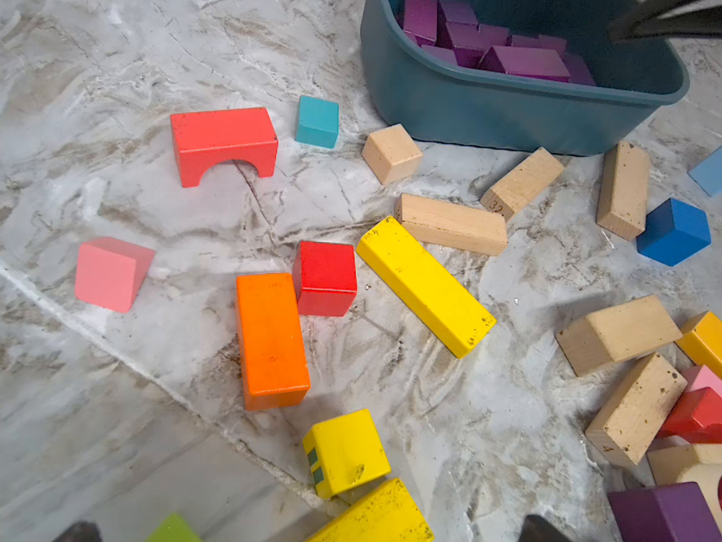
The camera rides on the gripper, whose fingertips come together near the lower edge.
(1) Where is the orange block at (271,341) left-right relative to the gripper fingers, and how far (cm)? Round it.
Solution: 2 centimeters left
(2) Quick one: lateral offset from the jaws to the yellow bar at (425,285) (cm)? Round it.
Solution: 7 centimeters right
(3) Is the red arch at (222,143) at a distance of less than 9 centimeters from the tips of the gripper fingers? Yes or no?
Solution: No
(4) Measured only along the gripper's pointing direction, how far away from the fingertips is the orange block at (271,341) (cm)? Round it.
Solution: 10 centimeters
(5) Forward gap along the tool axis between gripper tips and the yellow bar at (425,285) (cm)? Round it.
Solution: 15 centimeters
